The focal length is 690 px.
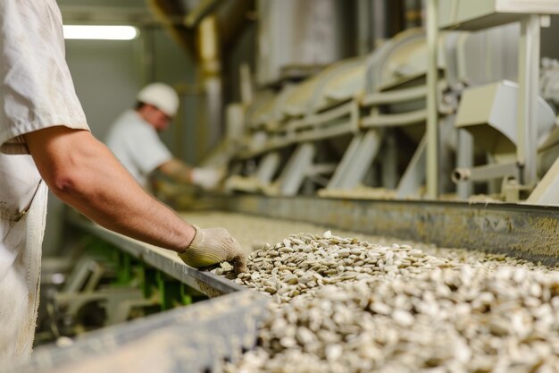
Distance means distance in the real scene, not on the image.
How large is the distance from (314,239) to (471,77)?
5.85ft

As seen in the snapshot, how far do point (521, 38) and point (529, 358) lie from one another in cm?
197

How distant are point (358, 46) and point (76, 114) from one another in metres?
5.07

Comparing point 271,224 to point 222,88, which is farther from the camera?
point 222,88

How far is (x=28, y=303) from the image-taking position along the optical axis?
184 cm

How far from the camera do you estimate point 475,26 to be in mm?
2936

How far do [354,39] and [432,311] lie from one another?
18.4ft

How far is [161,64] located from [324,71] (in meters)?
4.26

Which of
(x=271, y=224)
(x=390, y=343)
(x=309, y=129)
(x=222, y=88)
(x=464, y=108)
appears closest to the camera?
(x=390, y=343)

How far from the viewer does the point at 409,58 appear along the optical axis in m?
3.94

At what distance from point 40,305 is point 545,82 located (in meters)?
3.72

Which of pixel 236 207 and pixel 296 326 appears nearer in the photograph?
pixel 296 326

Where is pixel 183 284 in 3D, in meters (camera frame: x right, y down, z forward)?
(-0.36, 0.37, 2.63)

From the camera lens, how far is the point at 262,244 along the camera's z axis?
2508 millimetres

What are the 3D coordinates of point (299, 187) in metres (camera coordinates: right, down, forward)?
(0.16, 0.01, 5.48)

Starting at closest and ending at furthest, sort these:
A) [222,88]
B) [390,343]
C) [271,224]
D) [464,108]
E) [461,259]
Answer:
[390,343], [461,259], [464,108], [271,224], [222,88]

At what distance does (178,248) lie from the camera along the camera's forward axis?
180 cm

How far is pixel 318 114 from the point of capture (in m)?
5.22

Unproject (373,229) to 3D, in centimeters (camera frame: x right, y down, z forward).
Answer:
(44, 20, 322)

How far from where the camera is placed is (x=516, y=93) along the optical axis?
2.84 metres

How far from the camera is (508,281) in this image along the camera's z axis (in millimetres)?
1312

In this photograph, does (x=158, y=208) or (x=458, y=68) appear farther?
(x=458, y=68)

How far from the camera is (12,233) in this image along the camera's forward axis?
68.9 inches
